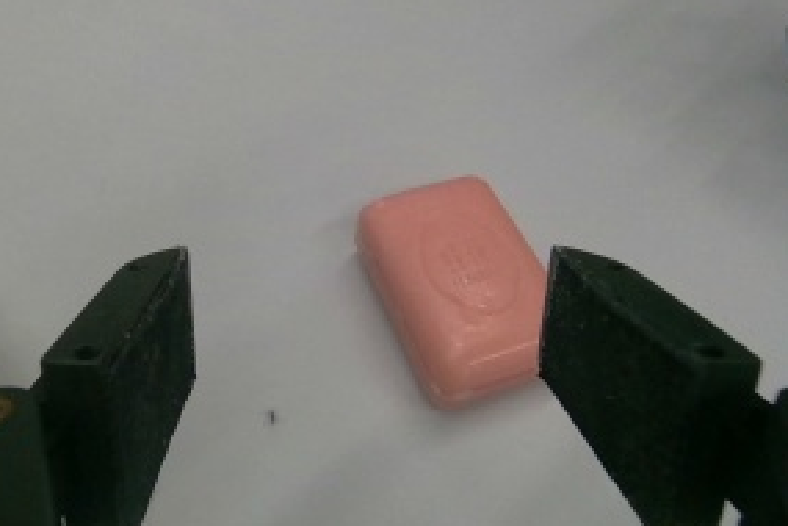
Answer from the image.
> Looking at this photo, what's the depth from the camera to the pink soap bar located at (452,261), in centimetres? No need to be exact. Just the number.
21
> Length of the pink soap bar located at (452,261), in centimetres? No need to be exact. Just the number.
8
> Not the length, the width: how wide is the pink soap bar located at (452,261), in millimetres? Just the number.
54
